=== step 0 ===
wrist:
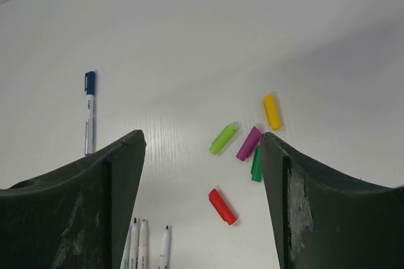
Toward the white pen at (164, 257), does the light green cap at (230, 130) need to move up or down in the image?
Down
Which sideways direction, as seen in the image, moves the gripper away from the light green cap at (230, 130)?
Left
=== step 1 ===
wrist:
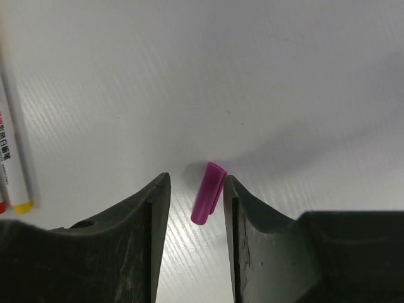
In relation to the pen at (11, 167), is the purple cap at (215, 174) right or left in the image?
Right
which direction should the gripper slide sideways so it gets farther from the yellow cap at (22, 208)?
Right
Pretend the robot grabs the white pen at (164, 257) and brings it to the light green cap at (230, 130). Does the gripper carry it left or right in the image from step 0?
Right
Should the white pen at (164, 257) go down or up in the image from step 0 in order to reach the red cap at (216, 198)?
Up
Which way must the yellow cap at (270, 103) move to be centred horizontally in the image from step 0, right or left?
Left
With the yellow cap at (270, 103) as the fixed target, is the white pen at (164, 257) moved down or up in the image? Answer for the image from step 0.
Up
